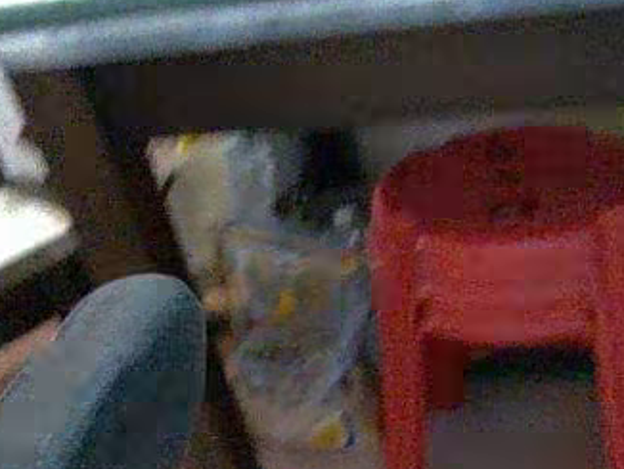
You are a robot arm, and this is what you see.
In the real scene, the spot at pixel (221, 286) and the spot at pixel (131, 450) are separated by one hundred seventeen centimetres, point to point.
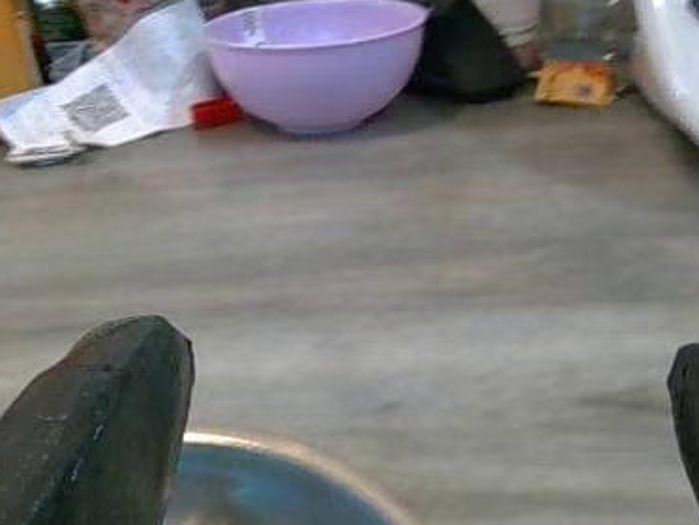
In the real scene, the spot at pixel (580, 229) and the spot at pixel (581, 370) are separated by eleven centimetres, point to point.
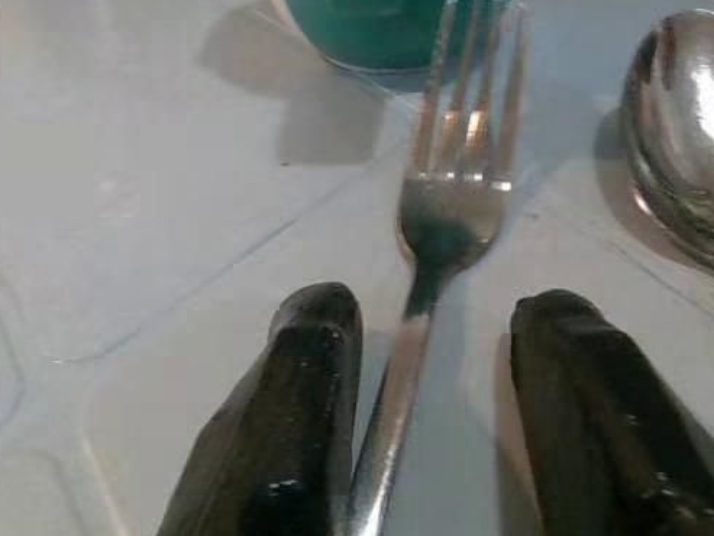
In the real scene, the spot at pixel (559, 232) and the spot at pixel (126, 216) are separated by ten centimetres, point to point.
